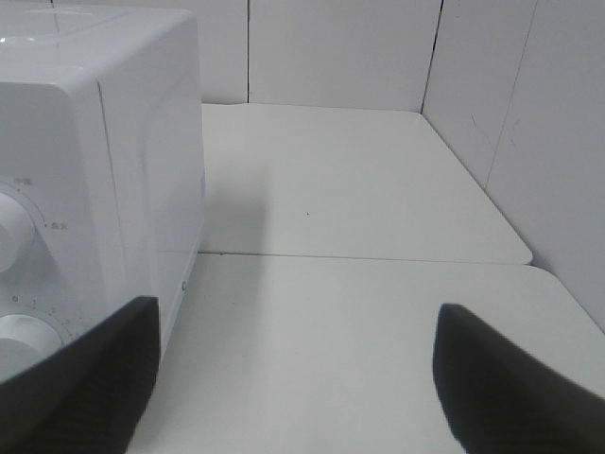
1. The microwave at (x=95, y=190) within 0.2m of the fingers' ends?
yep
